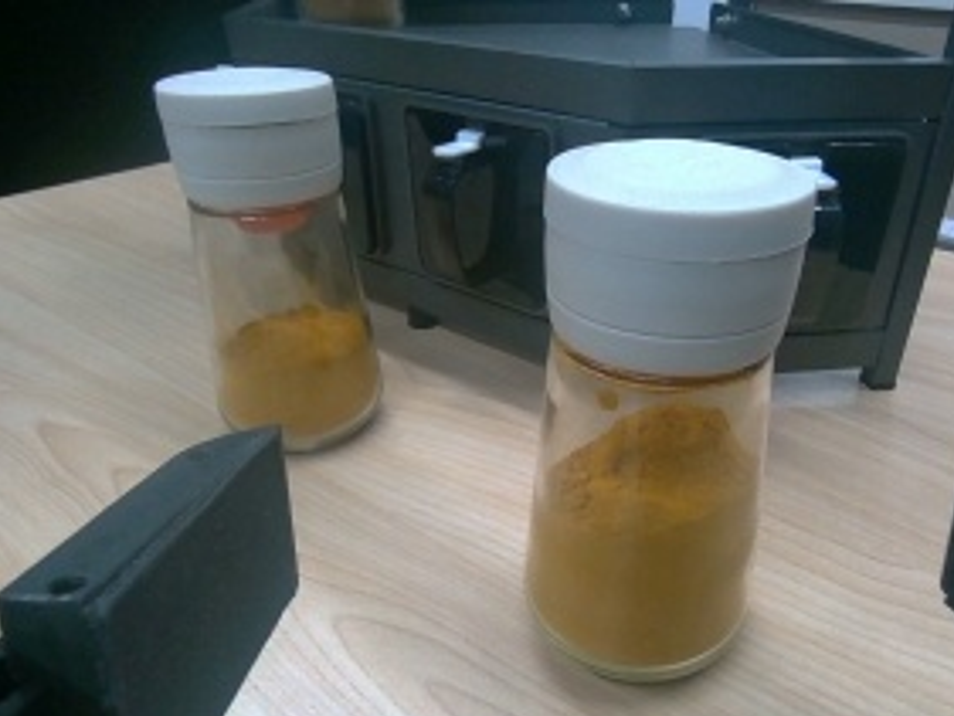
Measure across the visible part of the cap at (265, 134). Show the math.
True size ≈ 5.9 cm
Edges: (171, 146), (336, 126)
Size in the image = √((336 − 171)² + (146 − 126)²) = 166 px
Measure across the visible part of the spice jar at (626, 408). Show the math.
True size ≈ 5.9 cm
Edges: (548, 405), (765, 415)
Size in the image = √((765 − 548)² + (415 − 405)²) = 217 px
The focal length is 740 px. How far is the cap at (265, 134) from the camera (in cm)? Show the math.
Depth = focal length × true size / size in the image = 740 × 5.9 / 166 = 26.3 cm
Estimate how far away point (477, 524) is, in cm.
29.8
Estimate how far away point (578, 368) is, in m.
0.19
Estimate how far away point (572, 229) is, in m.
0.17
